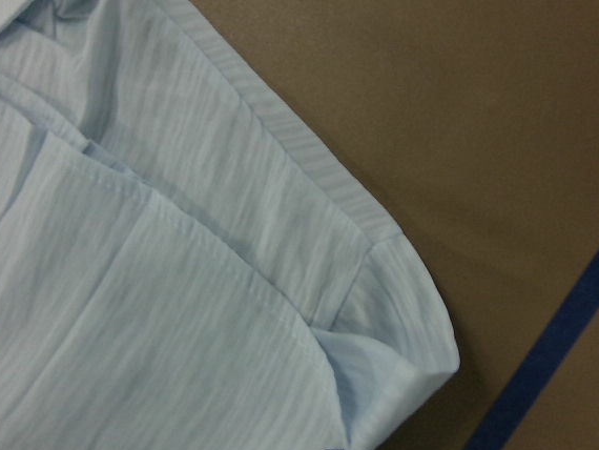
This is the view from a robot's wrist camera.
- Camera distance of the spot at pixel (468,204)?
A: 0.165m
B: 0.099m
- A
- What's the distance from my viewpoint to the spot at pixel (509,313)?
A: 0.077m
B: 0.162m
C: 0.340m
- B
- For this image, determine the depth of the spot at pixel (437,205).
A: 0.349m
B: 0.242m
C: 0.116m
D: 0.167m
- D
